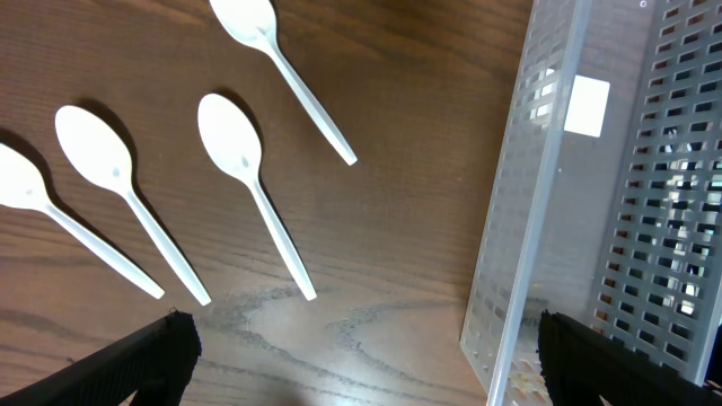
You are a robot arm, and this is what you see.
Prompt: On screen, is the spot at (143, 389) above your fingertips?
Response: no

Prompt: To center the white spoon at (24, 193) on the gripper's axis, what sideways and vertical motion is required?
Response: 9.4 inches left, 1.3 inches down

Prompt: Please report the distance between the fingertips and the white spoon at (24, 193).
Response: 11.4 inches

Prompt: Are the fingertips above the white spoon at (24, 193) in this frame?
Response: no

